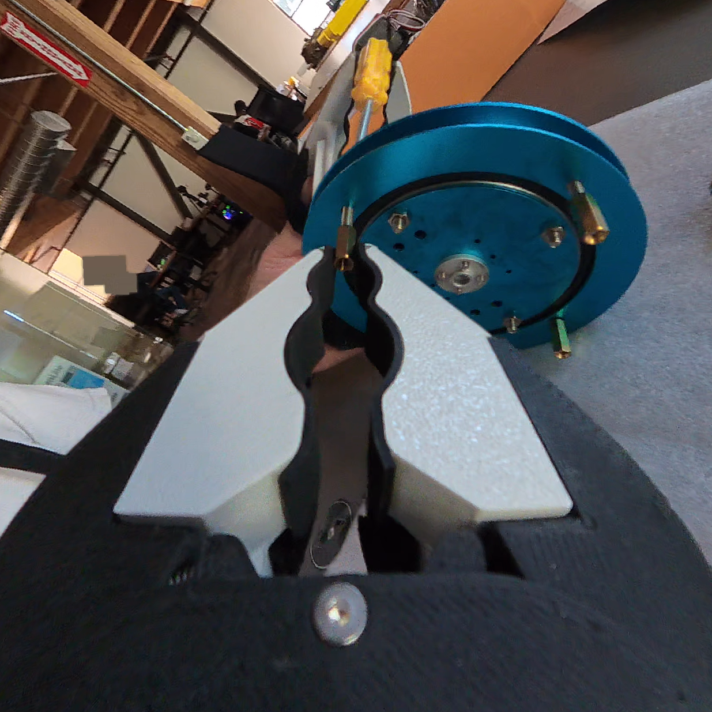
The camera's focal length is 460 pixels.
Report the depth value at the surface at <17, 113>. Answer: 447.8 cm
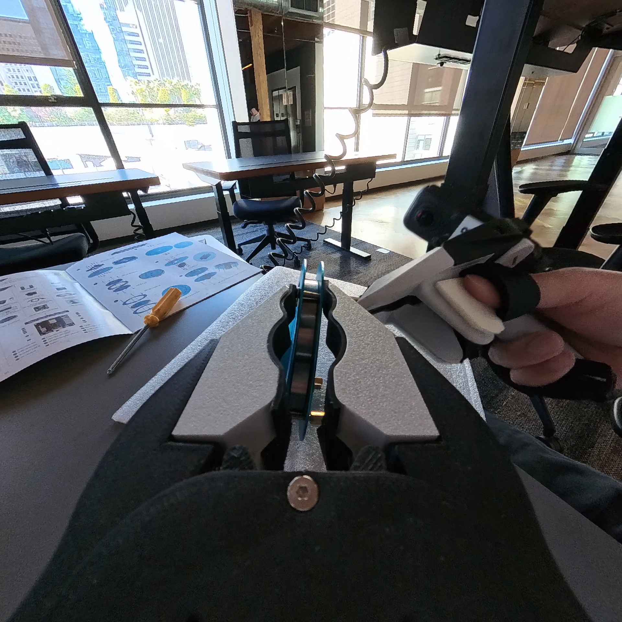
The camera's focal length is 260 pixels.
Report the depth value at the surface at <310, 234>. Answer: 276.5 cm
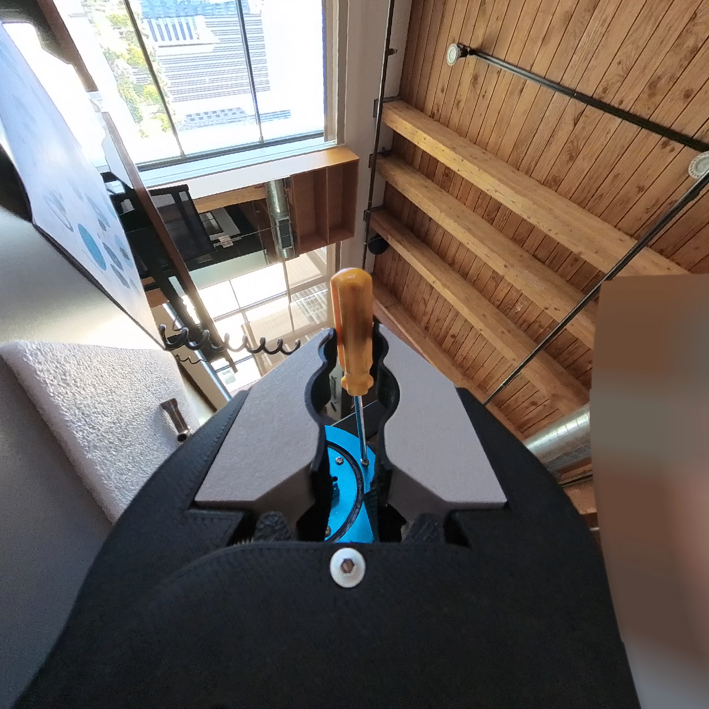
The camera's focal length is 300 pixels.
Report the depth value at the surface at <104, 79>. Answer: 233.5 cm
